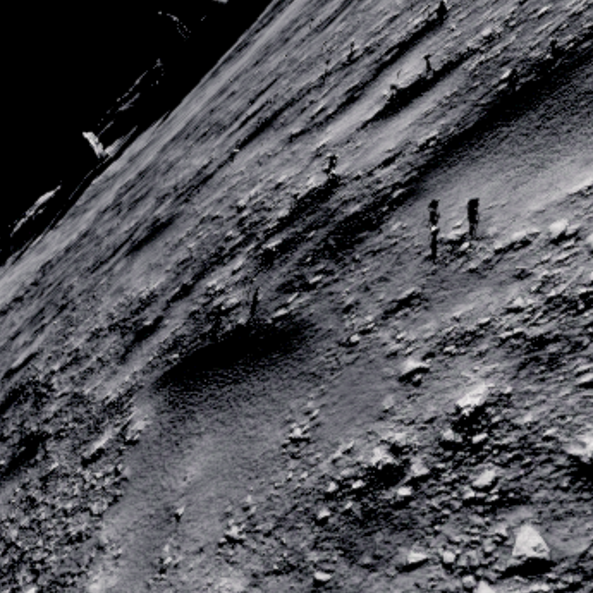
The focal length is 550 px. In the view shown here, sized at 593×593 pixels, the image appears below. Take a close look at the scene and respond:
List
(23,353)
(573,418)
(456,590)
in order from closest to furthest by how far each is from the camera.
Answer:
1. (456,590)
2. (573,418)
3. (23,353)

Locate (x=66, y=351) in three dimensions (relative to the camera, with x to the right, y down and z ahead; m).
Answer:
(-2.31, 0.58, 5.56)

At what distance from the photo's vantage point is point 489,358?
1405 mm

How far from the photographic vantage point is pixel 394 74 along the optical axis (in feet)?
13.0

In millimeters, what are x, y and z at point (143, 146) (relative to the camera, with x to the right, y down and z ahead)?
(-7887, -7423, 30431)

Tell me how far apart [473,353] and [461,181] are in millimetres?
958

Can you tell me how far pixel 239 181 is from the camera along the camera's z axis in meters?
5.10

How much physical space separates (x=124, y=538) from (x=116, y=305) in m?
3.50

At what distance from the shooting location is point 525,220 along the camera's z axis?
5.69ft

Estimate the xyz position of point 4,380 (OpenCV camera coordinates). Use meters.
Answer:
(-3.89, 1.16, 7.31)

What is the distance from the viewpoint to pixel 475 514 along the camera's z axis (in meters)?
1.10

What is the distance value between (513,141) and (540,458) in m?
1.41

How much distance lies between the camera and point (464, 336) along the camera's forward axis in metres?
1.53

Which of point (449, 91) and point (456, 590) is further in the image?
point (449, 91)

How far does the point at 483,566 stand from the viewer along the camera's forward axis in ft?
3.28

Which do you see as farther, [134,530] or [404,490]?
[134,530]

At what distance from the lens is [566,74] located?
7.32 feet

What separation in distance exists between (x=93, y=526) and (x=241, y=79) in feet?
36.0

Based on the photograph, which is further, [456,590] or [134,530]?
[134,530]

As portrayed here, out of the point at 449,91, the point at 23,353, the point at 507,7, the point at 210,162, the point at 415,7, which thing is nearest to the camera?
the point at 449,91

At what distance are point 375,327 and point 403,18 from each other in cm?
397

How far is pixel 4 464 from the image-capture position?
4.29 metres

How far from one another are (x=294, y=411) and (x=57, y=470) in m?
2.13
